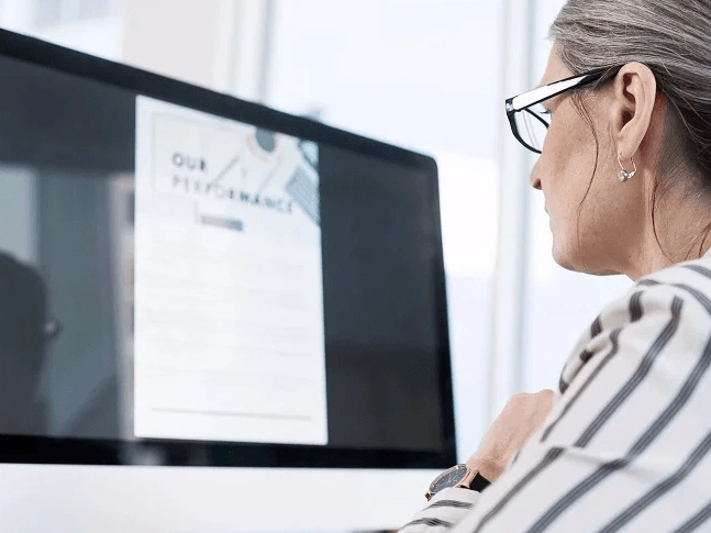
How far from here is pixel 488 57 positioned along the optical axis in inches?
124

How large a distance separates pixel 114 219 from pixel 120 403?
19 centimetres

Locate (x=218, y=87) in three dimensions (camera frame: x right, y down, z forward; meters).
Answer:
(-0.45, -0.59, 3.42)

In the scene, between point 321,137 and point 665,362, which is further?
point 321,137

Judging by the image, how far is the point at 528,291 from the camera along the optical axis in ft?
9.61

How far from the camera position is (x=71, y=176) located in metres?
1.04

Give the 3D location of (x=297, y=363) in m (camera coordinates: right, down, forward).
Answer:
(-0.06, 0.11, 1.15)

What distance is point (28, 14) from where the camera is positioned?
4.52m

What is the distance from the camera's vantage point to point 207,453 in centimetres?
105

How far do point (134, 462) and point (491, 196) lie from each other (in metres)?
2.14

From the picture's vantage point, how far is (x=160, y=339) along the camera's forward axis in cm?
104

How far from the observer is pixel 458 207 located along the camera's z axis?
118 inches

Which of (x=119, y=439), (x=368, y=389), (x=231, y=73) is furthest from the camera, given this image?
(x=231, y=73)

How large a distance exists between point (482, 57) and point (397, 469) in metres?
2.16

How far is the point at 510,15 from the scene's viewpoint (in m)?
3.04

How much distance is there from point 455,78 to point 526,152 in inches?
15.9

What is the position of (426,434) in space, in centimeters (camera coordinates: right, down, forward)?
(9, 21, 126)

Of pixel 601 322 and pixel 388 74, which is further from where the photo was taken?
pixel 388 74

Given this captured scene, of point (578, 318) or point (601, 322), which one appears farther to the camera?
point (578, 318)

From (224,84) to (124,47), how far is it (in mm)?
393

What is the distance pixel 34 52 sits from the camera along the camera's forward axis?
1.03 m

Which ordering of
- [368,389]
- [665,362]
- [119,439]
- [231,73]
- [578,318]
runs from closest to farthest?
[665,362] → [119,439] → [368,389] → [578,318] → [231,73]

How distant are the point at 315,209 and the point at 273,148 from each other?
0.09 metres
